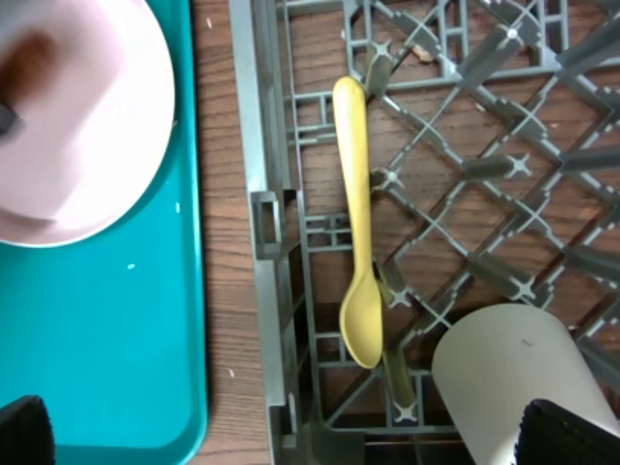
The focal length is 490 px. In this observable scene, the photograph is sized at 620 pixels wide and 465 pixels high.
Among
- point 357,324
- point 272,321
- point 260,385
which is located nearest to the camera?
point 272,321

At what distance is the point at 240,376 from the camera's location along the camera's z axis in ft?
1.053

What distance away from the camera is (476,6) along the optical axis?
0.916 ft

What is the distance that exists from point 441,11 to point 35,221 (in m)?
0.280

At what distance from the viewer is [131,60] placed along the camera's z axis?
30.4cm

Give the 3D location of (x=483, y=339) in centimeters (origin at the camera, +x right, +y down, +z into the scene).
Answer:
(8.5, 5.3, 24.6)

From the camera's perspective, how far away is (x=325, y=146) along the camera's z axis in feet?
0.981

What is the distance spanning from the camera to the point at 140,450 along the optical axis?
0.330 m

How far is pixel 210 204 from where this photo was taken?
0.312 metres

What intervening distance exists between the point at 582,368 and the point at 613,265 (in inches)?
2.12

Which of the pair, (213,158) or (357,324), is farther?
(213,158)

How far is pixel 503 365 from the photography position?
22.9cm

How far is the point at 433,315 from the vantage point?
28.1 cm

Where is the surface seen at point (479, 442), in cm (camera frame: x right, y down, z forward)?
(7.3, 9.2, 21.6)

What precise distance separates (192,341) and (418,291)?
148mm

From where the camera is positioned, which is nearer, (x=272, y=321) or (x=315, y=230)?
(x=272, y=321)

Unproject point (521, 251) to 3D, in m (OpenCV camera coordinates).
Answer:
(0.124, 0.011, 0.295)

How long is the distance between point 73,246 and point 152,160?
83mm

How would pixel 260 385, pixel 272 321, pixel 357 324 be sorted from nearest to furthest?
pixel 272 321
pixel 357 324
pixel 260 385

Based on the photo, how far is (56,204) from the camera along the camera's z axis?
317 mm

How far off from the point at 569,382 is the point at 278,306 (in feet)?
0.425

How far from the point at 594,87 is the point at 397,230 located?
0.128 metres

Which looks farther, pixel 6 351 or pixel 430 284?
pixel 6 351
